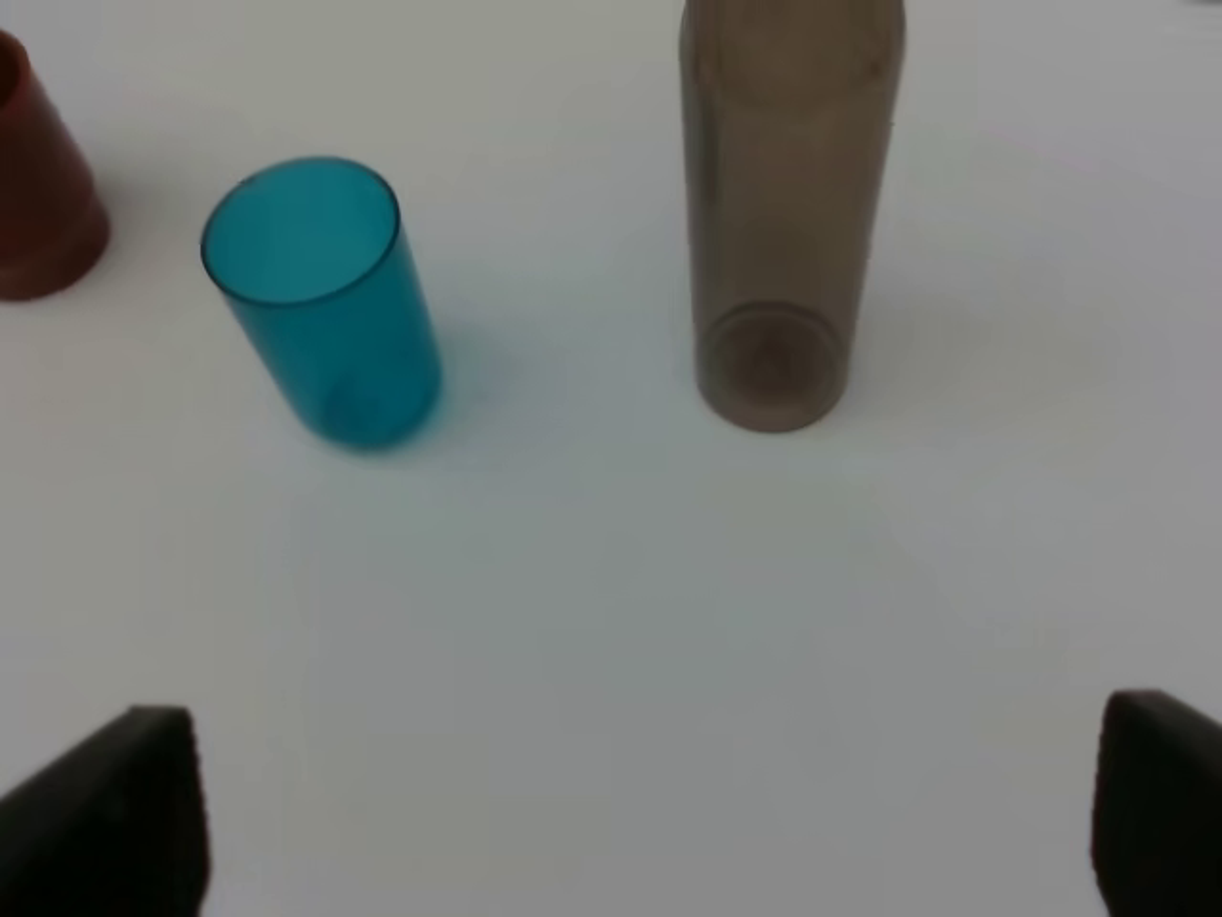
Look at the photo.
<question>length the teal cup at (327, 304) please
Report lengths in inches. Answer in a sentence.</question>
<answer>I'd guess 4.4 inches.</answer>
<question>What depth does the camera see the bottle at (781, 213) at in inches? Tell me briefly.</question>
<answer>About 13.8 inches.</answer>
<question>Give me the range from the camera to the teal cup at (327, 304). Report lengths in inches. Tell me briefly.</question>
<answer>15.1 inches from the camera.</answer>
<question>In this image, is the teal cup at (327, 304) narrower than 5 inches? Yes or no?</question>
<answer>Yes.</answer>
